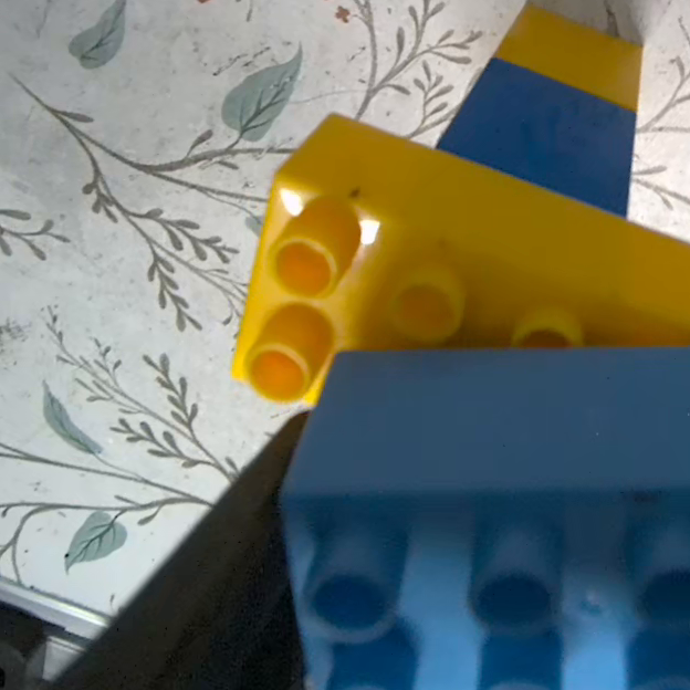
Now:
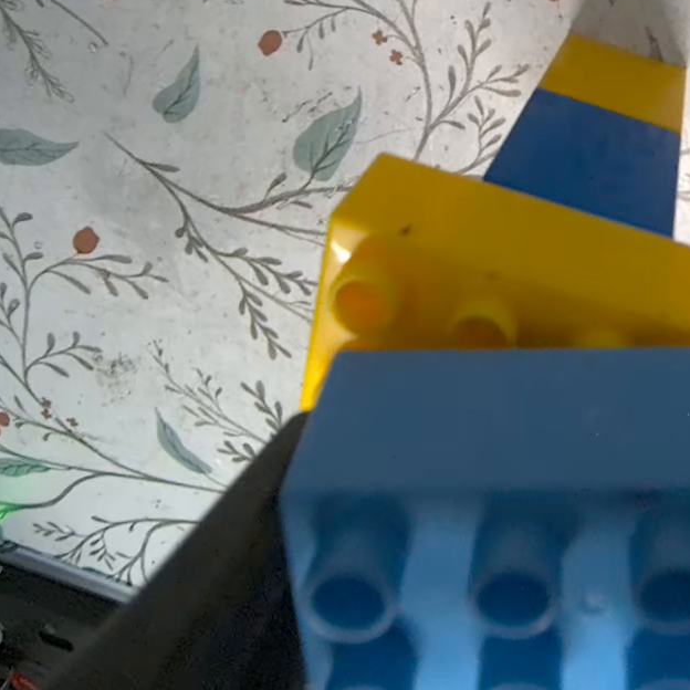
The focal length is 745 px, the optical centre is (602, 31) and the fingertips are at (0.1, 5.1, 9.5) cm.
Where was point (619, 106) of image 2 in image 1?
[576, 81]
